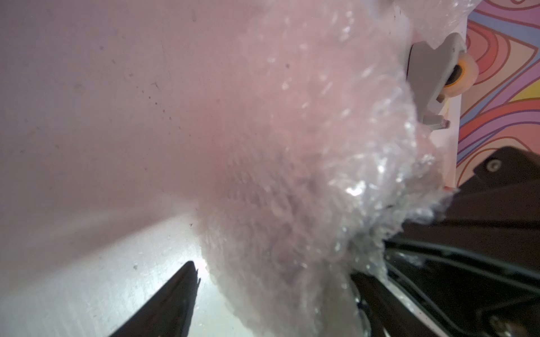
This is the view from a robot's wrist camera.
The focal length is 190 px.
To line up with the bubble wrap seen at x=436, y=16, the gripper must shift right.
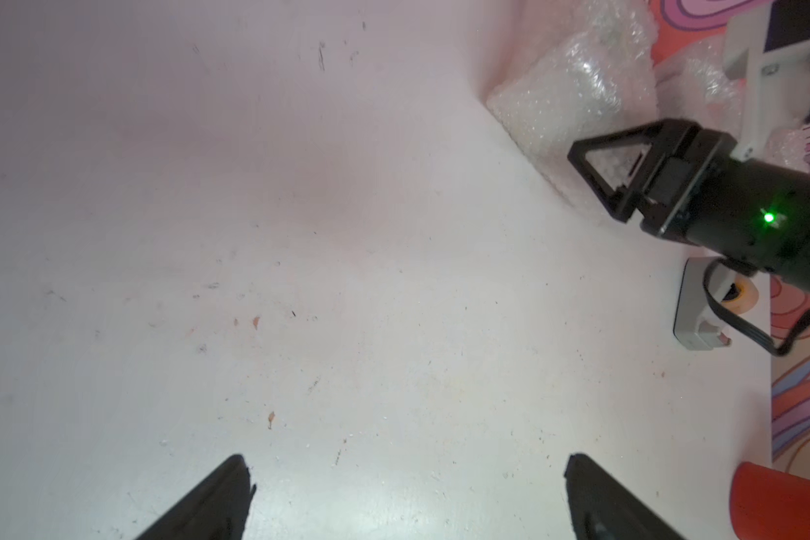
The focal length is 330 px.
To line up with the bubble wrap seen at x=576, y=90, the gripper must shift right.
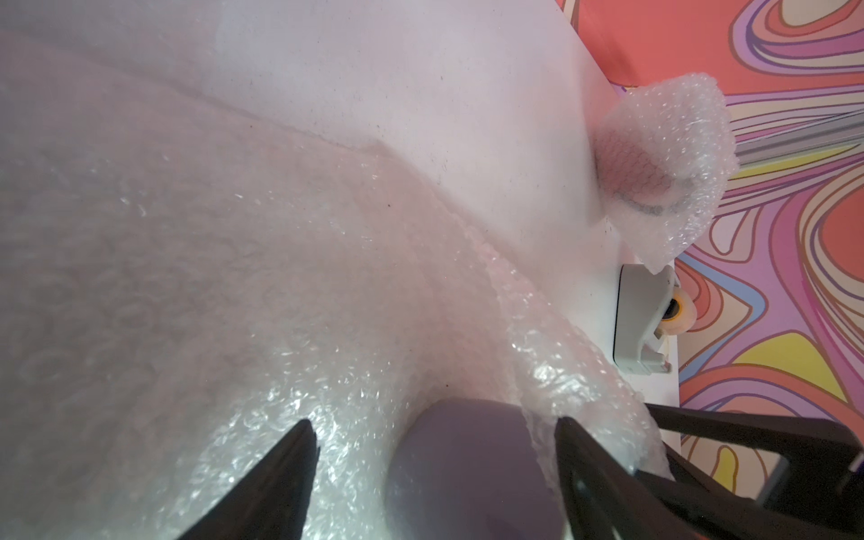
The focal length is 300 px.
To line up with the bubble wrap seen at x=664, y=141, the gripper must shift right.
